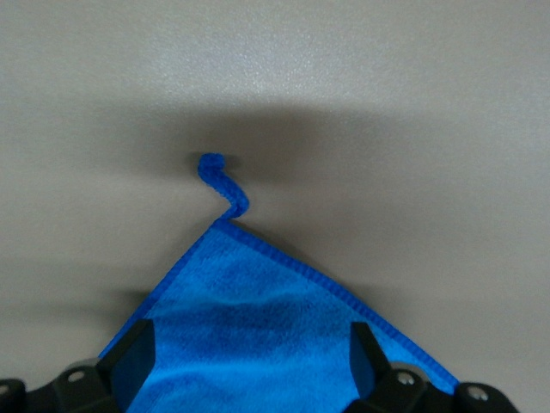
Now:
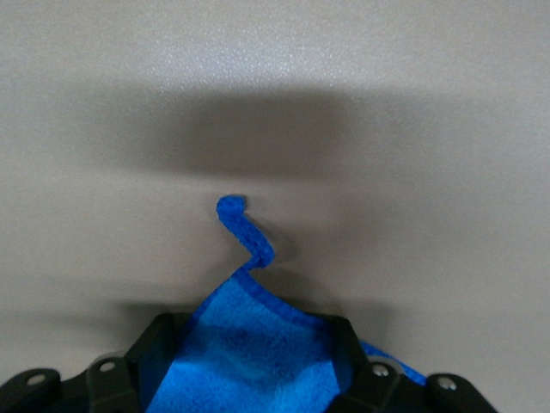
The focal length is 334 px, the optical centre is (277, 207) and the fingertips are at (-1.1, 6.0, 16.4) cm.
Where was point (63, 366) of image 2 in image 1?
[57, 356]
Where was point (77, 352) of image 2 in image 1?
[73, 339]
